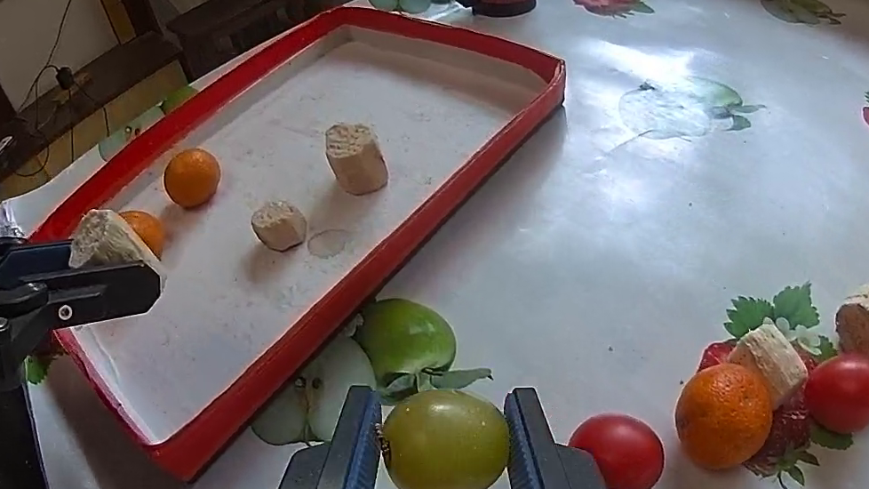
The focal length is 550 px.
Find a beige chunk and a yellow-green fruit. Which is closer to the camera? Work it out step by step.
Beige chunk: pixel (352, 148), depth: about 27.2 cm
Yellow-green fruit: pixel (446, 442), depth: about 10.5 cm
Comparison: 10.5 < 27.2
Answer: yellow-green fruit
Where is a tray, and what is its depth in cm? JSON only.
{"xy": [450, 100], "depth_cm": 33.9}
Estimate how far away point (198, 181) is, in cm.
29.3
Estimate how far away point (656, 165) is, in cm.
28.1
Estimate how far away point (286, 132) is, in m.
0.34
